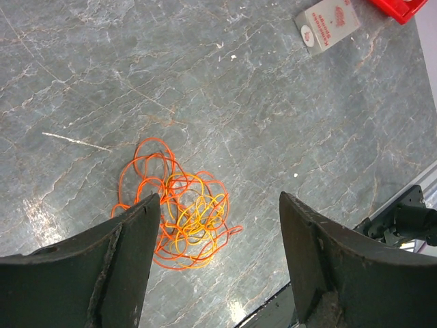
**how far is the small wrapped card pack at x=327, y=23 off the gripper centerline, left or right (mm)? Roughly is fine. Just the number. Count right as positive.**
+174

**Forward gap along the gripper's pointing direction between gripper tips and the small wrapped card pack at x=327, y=23 (mm)? Roughly is fine. Just the number.**
365

